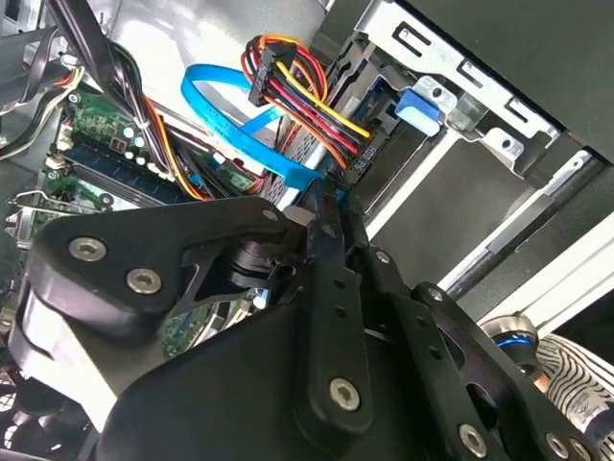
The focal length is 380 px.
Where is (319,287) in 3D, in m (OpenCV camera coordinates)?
(0.003, 0.013, 0.086)

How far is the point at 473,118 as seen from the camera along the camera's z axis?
0.468 ft

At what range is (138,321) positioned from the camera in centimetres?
6.6

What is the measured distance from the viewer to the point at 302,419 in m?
0.061

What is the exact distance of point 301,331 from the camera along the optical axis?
0.254 feet

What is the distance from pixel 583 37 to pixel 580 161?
0.153 feet

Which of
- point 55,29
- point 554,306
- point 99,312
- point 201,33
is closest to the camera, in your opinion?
point 99,312

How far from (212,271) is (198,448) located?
5.6 cm

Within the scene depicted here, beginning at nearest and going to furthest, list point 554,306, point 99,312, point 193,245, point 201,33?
point 99,312 → point 193,245 → point 201,33 → point 554,306

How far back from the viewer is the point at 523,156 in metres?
0.145

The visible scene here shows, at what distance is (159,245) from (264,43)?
0.099 metres

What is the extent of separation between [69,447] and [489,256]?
33.4cm

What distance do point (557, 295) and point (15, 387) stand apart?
523 mm

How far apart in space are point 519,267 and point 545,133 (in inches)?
2.21

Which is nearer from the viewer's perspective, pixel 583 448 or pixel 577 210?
pixel 583 448

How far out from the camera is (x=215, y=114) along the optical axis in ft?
0.522

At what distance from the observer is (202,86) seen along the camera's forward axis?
286mm

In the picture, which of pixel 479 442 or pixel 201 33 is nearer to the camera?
pixel 479 442

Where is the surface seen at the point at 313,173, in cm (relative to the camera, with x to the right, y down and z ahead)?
(0.3, -2.3, 15.7)

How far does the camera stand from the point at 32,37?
20.0cm

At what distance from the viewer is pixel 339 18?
113 mm

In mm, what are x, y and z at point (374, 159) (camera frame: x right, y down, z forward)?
(28, -28, 156)

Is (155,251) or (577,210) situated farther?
(577,210)
